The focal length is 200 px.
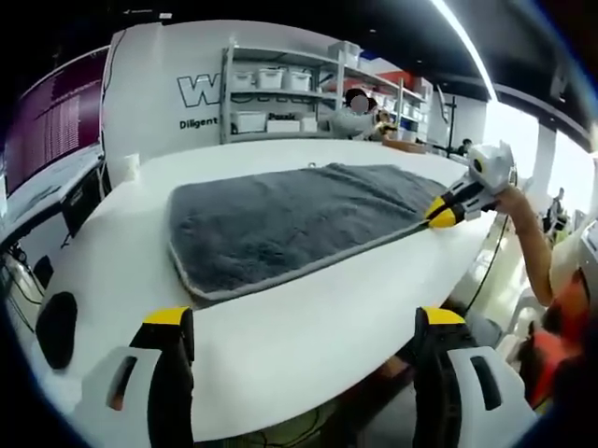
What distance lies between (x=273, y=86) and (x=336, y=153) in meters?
1.732

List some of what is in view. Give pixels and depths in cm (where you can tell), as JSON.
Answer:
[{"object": "white table", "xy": [308, 308], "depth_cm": 15.8}, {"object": "white cup", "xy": [130, 169]}, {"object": "gray towel", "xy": [290, 219], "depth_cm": 27.5}, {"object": "dark monitor", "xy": [51, 121]}]

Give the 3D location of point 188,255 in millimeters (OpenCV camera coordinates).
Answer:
(-128, 36, 194)

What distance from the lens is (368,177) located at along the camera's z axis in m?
0.476

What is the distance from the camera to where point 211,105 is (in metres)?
2.119

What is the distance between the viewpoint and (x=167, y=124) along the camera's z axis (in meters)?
1.907

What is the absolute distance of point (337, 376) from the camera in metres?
0.104

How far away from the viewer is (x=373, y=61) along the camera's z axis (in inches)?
116.12

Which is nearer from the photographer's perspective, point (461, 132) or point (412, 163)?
point (412, 163)

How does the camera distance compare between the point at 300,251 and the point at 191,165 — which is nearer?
the point at 300,251

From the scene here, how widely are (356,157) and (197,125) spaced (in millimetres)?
2380

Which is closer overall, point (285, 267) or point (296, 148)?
point (285, 267)

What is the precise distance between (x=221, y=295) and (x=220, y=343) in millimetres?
46

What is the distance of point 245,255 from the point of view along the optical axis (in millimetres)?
204

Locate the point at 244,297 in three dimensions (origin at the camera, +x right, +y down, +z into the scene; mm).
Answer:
(-52, 66, 164)

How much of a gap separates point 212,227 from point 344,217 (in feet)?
0.612

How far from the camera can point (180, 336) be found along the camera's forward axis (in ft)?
0.221

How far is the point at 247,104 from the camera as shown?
7.712 ft
